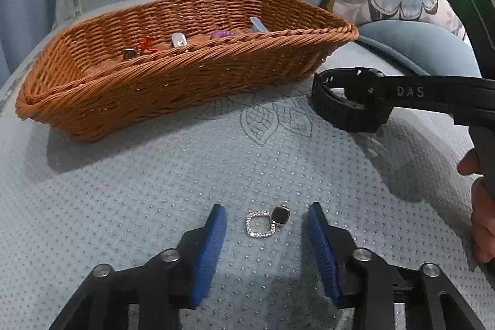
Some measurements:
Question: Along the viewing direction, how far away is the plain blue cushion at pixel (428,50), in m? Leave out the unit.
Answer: 0.300

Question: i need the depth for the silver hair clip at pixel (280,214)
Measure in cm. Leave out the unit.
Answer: 12.2

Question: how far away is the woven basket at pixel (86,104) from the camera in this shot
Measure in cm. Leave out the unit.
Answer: 10.8

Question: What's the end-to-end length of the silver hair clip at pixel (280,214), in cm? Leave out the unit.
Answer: 2.4

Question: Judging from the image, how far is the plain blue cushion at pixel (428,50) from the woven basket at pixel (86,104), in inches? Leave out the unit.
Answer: 17.3

